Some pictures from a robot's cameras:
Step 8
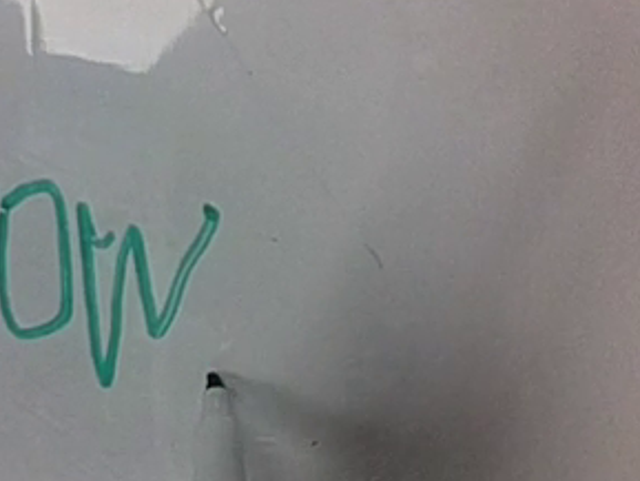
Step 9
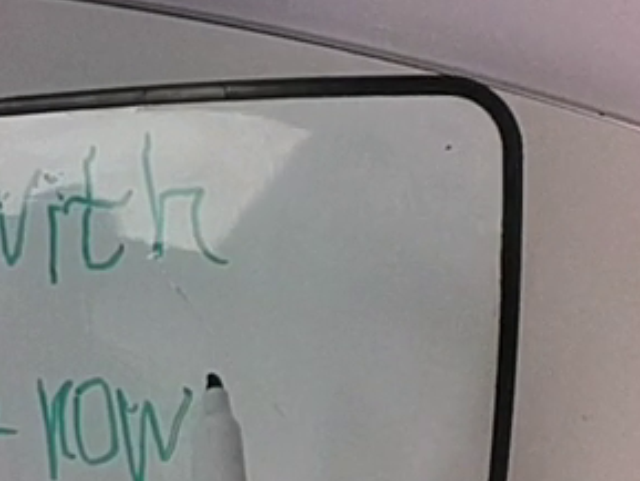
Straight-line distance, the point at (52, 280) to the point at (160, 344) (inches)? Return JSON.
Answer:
{"answer_in": 1.5}
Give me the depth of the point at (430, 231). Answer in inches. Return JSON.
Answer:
{"answer_in": 8.4}
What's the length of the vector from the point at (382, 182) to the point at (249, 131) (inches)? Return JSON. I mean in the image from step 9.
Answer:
{"answer_in": 1.5}
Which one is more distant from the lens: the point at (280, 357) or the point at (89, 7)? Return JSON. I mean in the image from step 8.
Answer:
{"answer": "point at (280, 357)"}
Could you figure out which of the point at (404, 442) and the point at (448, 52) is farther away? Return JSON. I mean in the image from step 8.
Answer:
{"answer": "point at (404, 442)"}
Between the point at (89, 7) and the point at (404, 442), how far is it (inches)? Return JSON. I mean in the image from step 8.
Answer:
{"answer_in": 3.7}
